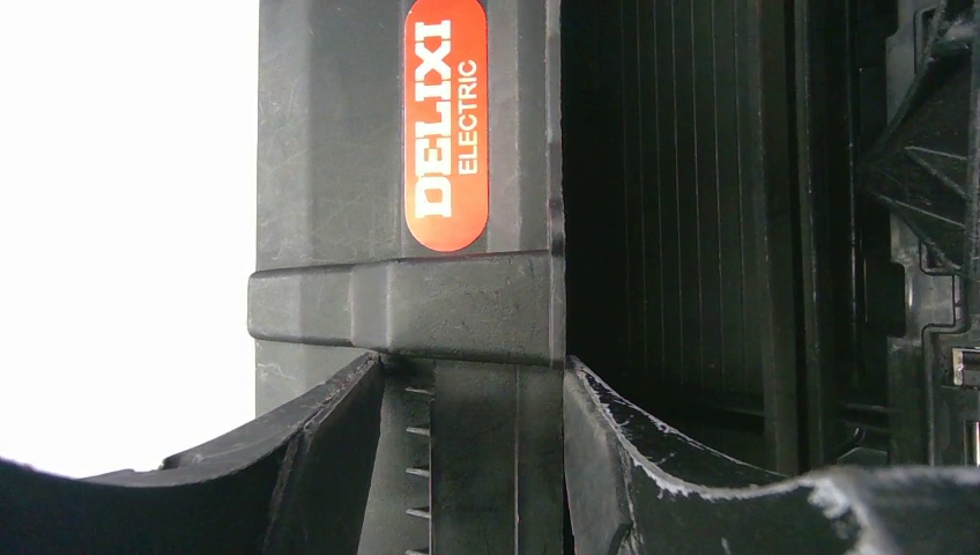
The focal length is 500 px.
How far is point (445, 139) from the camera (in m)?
0.15
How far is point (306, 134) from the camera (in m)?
0.16
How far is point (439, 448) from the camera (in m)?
0.14
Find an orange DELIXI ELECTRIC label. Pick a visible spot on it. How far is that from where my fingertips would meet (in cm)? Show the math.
Where the fingertips would meet: pixel (471, 363), depth ≈ 14.8 cm
Orange DELIXI ELECTRIC label: pixel (447, 145), depth ≈ 14.9 cm
Ahead = object depth - fingertip depth = 14.9 - 14.8 = 0.1 cm
Right of the fingertips ≈ -0.7 cm
Down from the fingertips ≈ -6.5 cm
Distance = sqrt(ahead^2 + right^2 + down^2) = sqrt(0.1^2 + (-0.7)^2 + (-6.5)^2) = 6.5 cm
